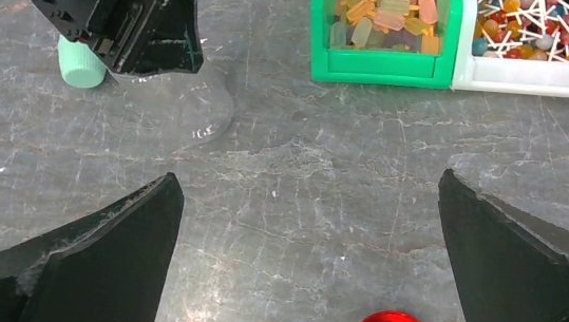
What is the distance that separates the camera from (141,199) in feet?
0.40

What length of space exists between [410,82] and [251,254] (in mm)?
197

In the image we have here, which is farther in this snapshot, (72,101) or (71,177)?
(72,101)

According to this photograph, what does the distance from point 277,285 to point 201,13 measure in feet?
0.95

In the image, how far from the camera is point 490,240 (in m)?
0.10

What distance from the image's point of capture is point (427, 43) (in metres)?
0.40

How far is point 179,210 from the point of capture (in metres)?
0.15

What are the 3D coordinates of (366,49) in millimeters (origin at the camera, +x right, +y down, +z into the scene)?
(76, -103, 410)

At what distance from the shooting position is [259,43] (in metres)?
0.46

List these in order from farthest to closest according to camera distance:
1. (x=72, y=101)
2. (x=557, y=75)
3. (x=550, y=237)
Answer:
1. (x=72, y=101)
2. (x=557, y=75)
3. (x=550, y=237)

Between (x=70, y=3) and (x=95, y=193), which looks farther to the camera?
(x=95, y=193)

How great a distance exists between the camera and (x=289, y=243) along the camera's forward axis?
1.257 ft

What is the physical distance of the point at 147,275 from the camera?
0.12 m

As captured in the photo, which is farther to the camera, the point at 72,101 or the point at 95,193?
the point at 72,101

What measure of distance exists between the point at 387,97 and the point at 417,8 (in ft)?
0.29

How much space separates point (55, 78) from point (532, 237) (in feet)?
1.62

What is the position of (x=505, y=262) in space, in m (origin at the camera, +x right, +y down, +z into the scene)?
(0.048, 0.022, 0.097)

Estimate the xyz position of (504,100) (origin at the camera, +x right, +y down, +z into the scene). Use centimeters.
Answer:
(19.6, -5.4, 39.3)

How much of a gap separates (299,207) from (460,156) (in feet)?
0.47

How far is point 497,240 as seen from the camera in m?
0.10

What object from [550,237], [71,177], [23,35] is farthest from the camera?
[23,35]

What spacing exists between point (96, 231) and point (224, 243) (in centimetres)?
29.8

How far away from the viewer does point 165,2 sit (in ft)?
0.82
